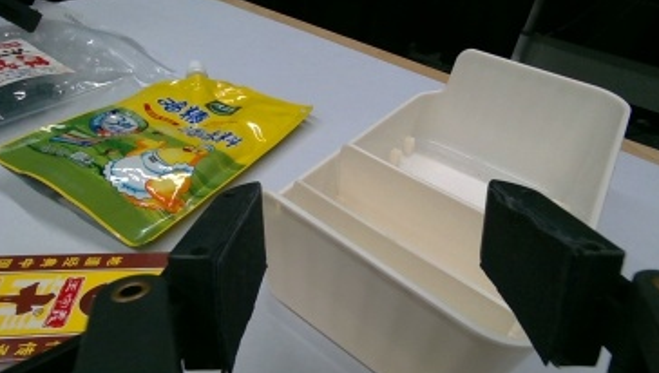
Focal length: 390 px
| depth of pixel (601, 198) | 178 millimetres. |
| nearest pick (pixel (645, 319), pixel (330, 368)) | Pixel (645, 319). |
| pixel (480, 102) distance to camera | 319 millimetres. |
| pixel (265, 58) depth beyond pixel (422, 319) | 336 millimetres. |
| true distance pixel (265, 58) to pixel (330, 368) | 376 millimetres. |
